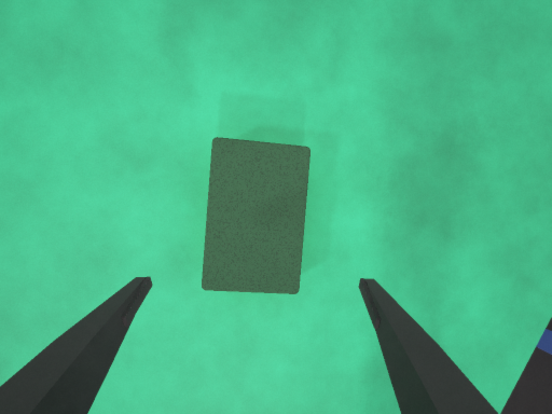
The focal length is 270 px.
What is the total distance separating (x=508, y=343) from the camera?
244 mm

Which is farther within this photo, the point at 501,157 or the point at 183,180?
the point at 501,157

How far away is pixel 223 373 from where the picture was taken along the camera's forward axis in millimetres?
217

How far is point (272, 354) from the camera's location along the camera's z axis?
22.1 cm

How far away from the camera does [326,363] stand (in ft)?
0.742

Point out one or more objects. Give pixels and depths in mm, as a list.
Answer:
- sponge [256,217]: 184 mm

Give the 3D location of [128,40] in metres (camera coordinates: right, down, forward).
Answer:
(-0.111, -0.126, 0.203)

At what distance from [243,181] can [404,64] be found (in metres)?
0.173

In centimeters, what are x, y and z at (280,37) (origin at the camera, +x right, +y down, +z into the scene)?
(0.4, -13.6, 21.4)

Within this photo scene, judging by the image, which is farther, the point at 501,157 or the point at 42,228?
the point at 501,157

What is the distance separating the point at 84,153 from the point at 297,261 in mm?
178

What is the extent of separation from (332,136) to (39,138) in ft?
0.732

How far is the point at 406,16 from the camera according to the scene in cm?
22.5

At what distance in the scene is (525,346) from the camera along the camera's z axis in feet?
0.806

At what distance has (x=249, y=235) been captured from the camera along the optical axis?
184 millimetres

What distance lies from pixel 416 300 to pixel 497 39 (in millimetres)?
239

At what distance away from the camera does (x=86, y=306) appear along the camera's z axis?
0.205m
